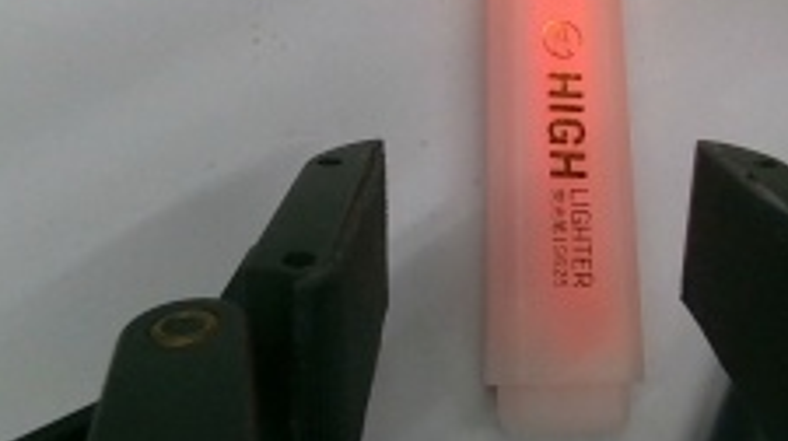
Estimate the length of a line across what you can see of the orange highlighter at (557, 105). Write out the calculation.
Physical size ≈ 2.3 cm
Edge pixels: (488, 105), (625, 105)
Apparent size = 625 - 488 = 137 px
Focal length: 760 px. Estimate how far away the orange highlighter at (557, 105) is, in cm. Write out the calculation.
Depth = focal length * physical size / apparent size = 760 * 2.3 / 137 = 12.8 cm
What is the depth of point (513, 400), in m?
0.117
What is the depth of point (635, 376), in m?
0.116
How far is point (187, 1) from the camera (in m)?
0.130
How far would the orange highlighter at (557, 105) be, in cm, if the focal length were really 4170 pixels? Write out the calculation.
Depth = focal length * physical size / apparent size = 4170 * 2.3 / 137 = 70.0 cm
